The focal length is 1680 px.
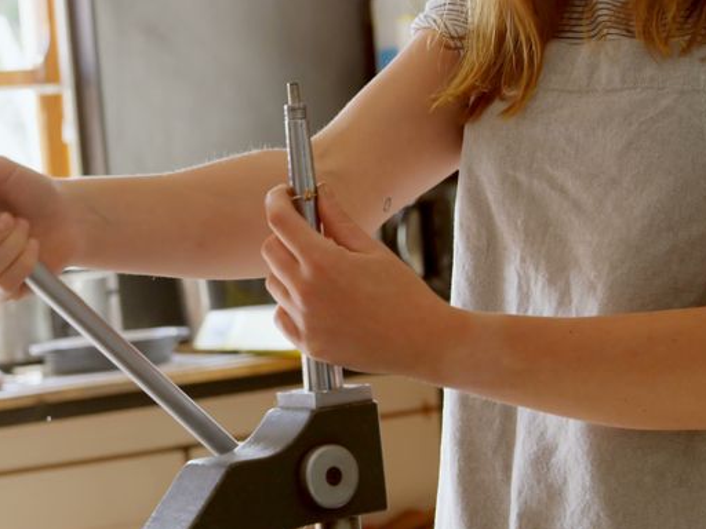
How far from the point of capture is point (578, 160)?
1.38 meters

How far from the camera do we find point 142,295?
3897 millimetres

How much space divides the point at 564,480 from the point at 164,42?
2737 millimetres

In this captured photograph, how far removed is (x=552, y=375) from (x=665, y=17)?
328 millimetres

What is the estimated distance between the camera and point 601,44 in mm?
1393

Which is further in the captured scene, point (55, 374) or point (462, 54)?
point (55, 374)

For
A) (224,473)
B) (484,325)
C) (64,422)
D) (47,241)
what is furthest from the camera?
(64,422)

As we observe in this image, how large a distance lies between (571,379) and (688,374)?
8 cm

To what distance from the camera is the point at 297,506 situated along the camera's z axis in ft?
3.25

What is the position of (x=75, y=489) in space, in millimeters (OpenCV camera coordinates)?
(-524, 426, 3138)

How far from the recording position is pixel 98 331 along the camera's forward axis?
1077 millimetres

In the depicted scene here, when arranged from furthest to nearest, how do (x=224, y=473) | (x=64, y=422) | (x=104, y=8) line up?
(x=104, y=8) → (x=64, y=422) → (x=224, y=473)

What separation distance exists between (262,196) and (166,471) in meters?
1.80

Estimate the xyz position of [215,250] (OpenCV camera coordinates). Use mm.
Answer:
(-123, -13, 1496)

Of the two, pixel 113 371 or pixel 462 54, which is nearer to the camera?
pixel 462 54

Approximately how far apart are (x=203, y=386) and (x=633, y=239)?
6.78 feet

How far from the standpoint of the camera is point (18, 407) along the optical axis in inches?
120

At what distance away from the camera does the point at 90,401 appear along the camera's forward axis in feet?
10.3

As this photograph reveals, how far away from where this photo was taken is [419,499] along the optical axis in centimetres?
361

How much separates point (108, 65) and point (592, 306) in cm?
269

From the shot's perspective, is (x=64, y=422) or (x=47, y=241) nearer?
(x=47, y=241)

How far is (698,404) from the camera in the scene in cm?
120

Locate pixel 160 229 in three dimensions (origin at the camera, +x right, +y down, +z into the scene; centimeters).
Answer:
(-17, -3, 146)
